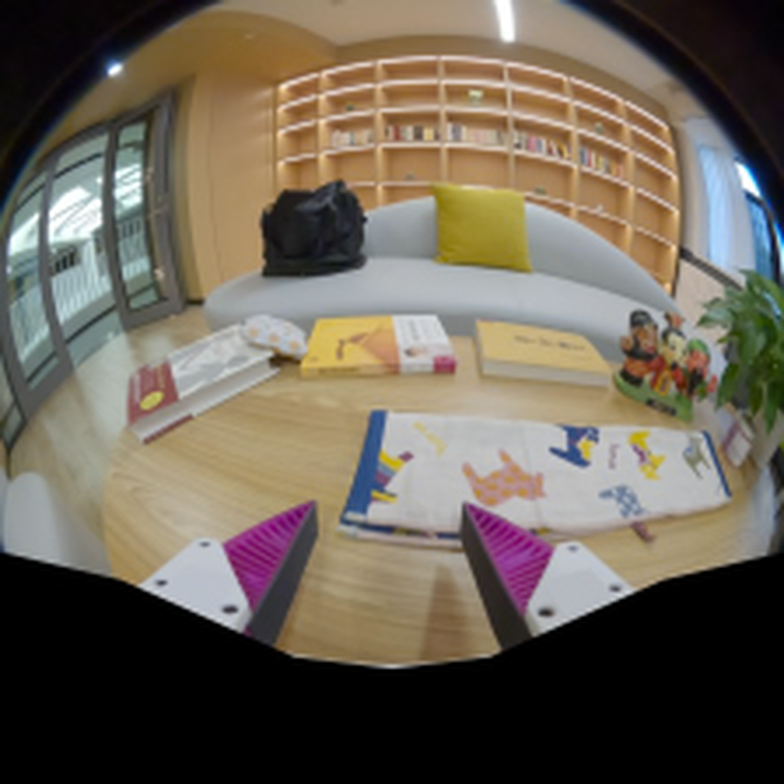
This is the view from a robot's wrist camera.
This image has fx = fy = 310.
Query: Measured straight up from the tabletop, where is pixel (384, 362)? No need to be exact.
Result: approximately 2cm
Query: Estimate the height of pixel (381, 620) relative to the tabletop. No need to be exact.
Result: approximately 0cm
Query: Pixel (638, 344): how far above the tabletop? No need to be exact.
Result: approximately 8cm
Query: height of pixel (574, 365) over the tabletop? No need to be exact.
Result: approximately 2cm
